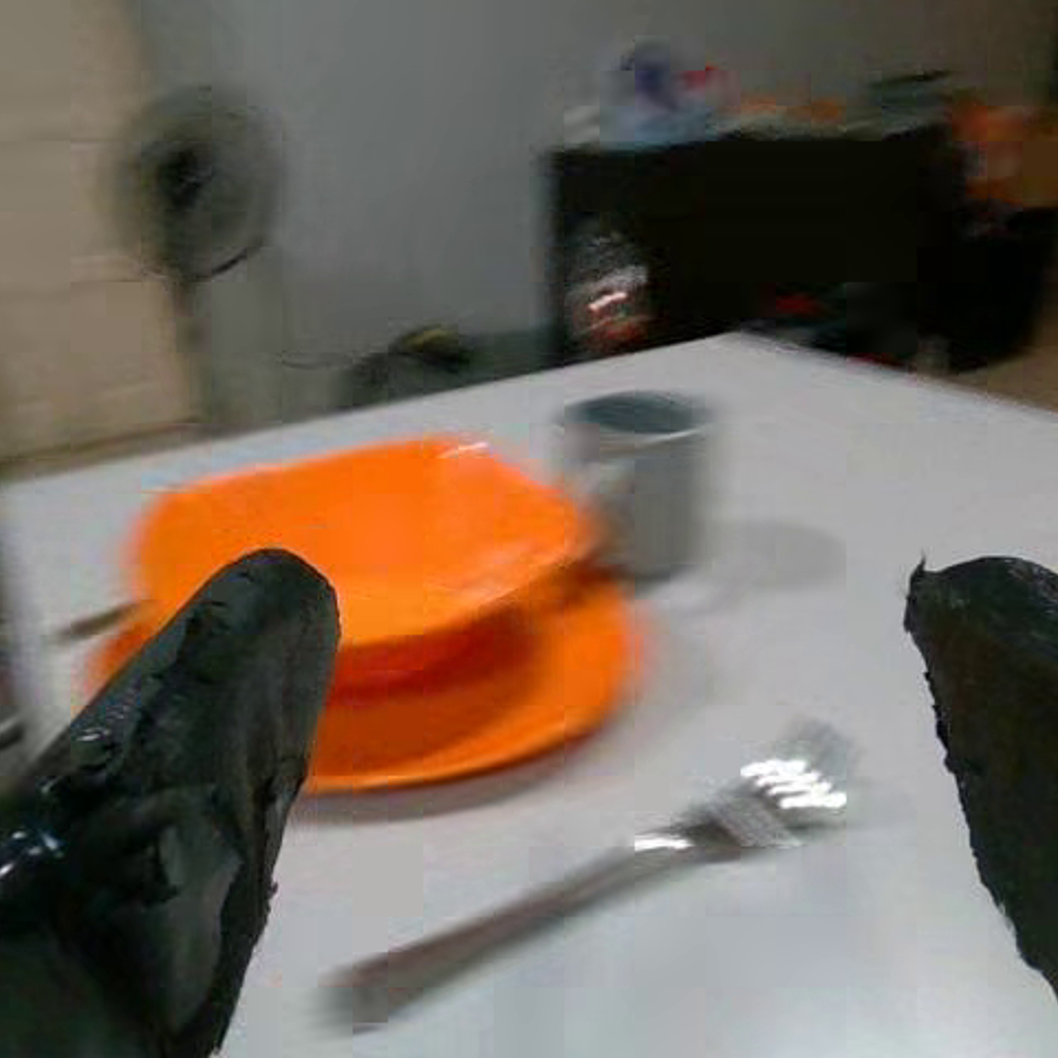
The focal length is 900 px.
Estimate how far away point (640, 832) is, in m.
0.329
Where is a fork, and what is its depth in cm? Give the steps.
Pixel: (609, 869)
Endpoints: (332, 1007), (850, 761)
Span in the image = sqrt((850 - 332)**2 + (1007 - 761)**2) = 573 px
True span ~ 20.7 cm
Depth = focal length * true span / span in the image = 900 * 20.7 / 573 = 32.5 cm
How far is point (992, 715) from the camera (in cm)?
8.4
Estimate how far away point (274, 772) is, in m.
0.080
